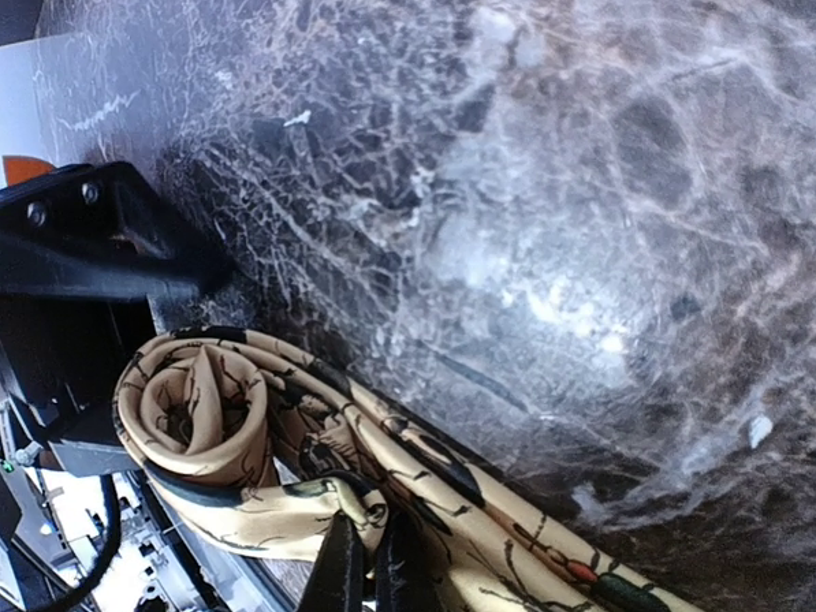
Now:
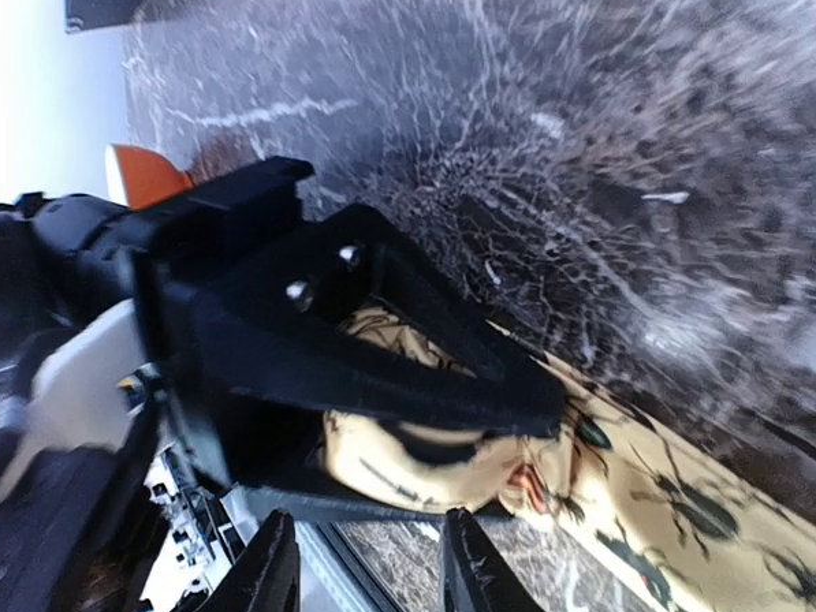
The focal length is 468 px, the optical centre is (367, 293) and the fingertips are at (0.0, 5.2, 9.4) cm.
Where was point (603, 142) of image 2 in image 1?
[254, 83]
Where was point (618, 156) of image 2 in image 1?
[263, 92]
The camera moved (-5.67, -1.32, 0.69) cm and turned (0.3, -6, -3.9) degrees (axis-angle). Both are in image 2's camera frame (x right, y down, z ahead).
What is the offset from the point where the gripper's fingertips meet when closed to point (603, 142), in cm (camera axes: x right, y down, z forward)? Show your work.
Same point in image 1: (254, 83)
Lens distortion: too large to triangulate
Depth by eye ≈ 8.0 cm
Right of the camera ≈ 4.6 cm
Down from the camera ≈ -2.9 cm
From the fingertips = (right, down, depth) - fingertips = (4.6, -2.9, 8.0) - (0.0, 5.2, 9.4) = (4.6, -8.1, -1.4) cm
Between the fingers? no
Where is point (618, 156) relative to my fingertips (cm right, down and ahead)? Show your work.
Same point in image 1: (263, 92)
Lens distortion: too large to triangulate
Depth by eye ≈ 7.8 cm
Right of the camera ≈ 4.8 cm
Down from the camera ≈ -2.6 cm
From the fingertips = (right, down, depth) - fingertips = (4.8, -2.6, 7.8) - (0.0, 5.2, 9.4) = (4.8, -7.8, -1.6) cm
Between the fingers? no
